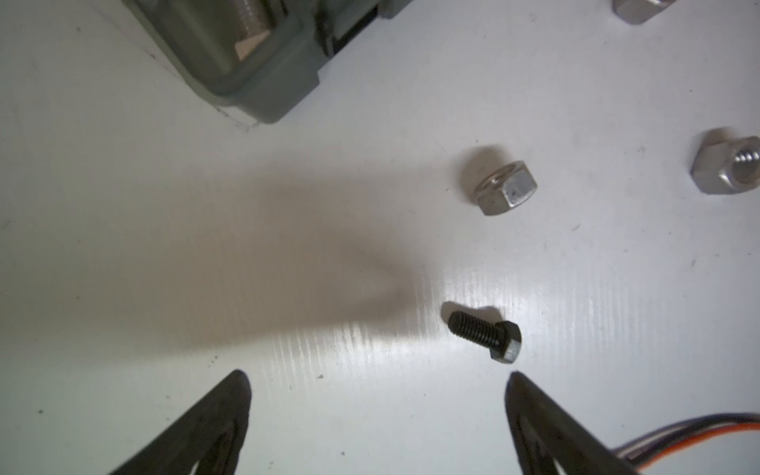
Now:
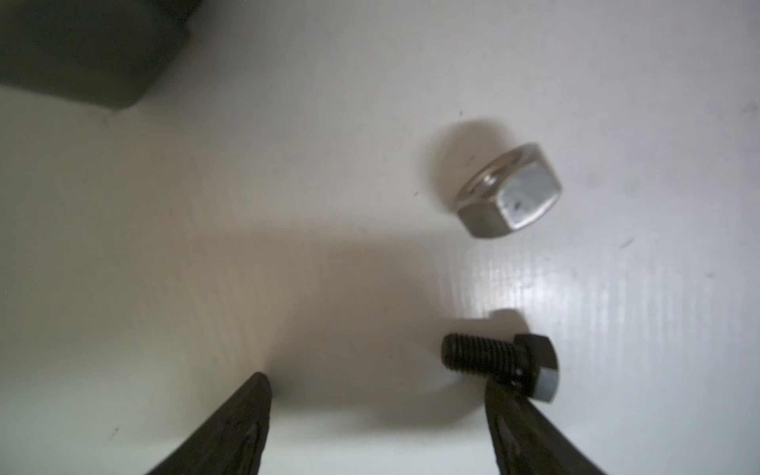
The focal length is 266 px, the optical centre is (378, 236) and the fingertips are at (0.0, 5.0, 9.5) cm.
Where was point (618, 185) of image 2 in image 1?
[570, 186]
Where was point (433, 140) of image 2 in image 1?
[459, 156]
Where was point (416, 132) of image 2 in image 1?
[448, 151]
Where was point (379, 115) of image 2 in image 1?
[427, 139]
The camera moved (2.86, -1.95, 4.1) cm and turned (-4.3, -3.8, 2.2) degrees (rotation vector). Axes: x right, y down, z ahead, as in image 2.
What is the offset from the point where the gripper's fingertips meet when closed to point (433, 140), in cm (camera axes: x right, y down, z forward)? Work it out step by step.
Same point in image 1: (459, 156)
Lens distortion: small
Without the rotation = (459, 156) rotated by (4.3, 3.8, -2.2) degrees = (477, 128)
Disparity in x = 477 - 433 = 44 px
Pixels from centre = 477 - 378 = 99 px
Depth = (focal length × move right - pixels from centre × move ahead) / disparity = (266 × 2.86 - 99 × 4.1) / 44 = (760.76 - 405.9) / 44 = 354.86 / 44 = 8.1 cm
Right of the camera ≈ 1.7 cm
Down from the camera ≈ -2.7 cm
Offset = (right, down, depth) - fingertips = (1.7, -2.7, 8.1) - (0.0, 5.0, 9.5) = (1.7, -7.7, -1.4) cm
Between the fingers? no
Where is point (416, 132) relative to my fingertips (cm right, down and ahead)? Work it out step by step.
Same point in image 1: (448, 151)
Lens distortion: small
Without the rotation = (448, 151) rotated by (4.3, 3.8, -2.2) degrees = (466, 123)
Disparity in x = 466 - 416 = 50 px
Pixels from centre = 466 - 378 = 88 px
Depth = (focal length × move right - pixels from centre × move ahead) / disparity = (266 × 2.86 - 88 × 4.1) / 50 = (760.76 - 360.8) / 50 = 399.96 / 50 = 8.0 cm
Right of the camera ≈ 1.1 cm
Down from the camera ≈ -2.9 cm
Offset = (right, down, depth) - fingertips = (1.1, -2.9, 8.0) - (0.0, 5.0, 9.5) = (1.1, -7.9, -1.5) cm
Between the fingers? no
